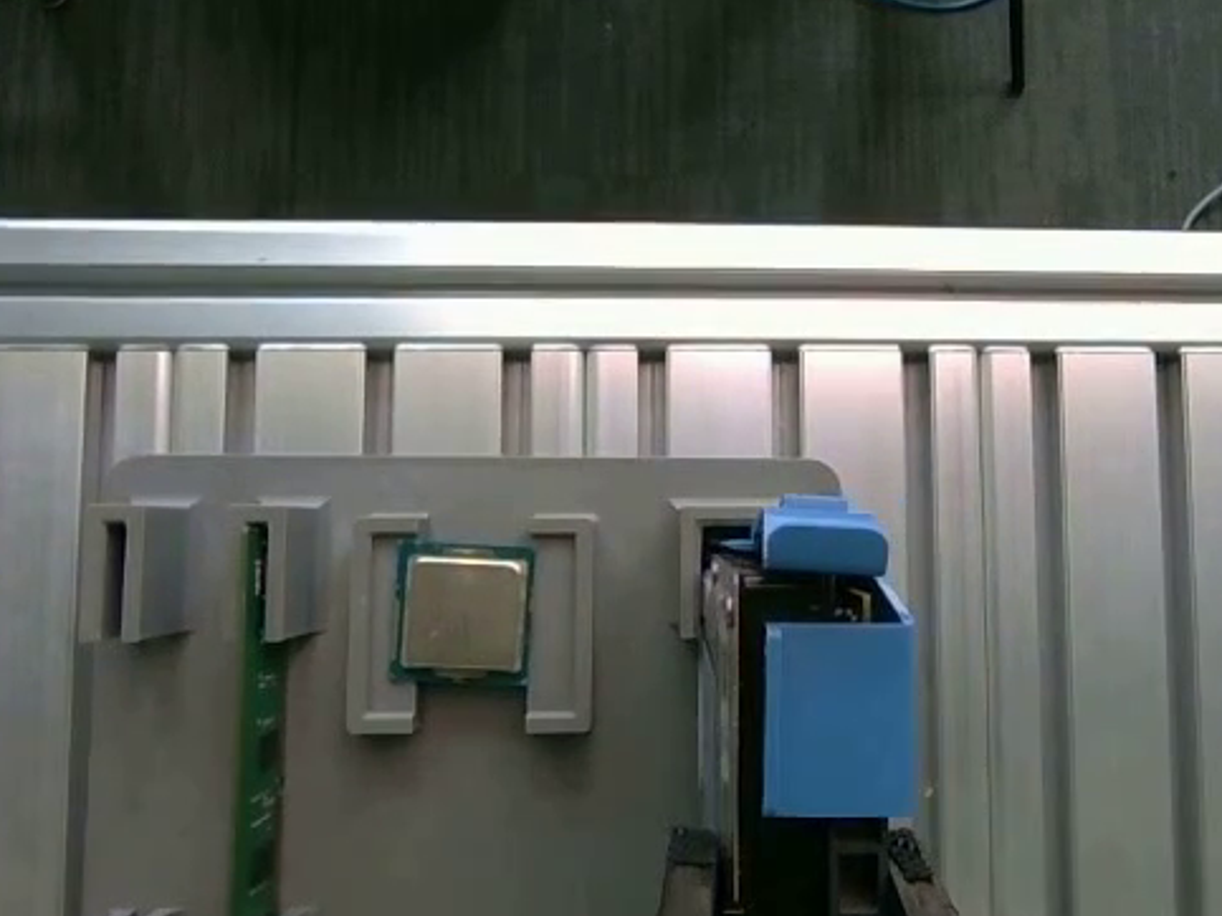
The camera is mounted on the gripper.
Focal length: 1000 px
The real-world width of the processor chip at (464, 595) is close to 3 cm.
The processor chip at (464, 595) has a depth from the camera of 27 cm.
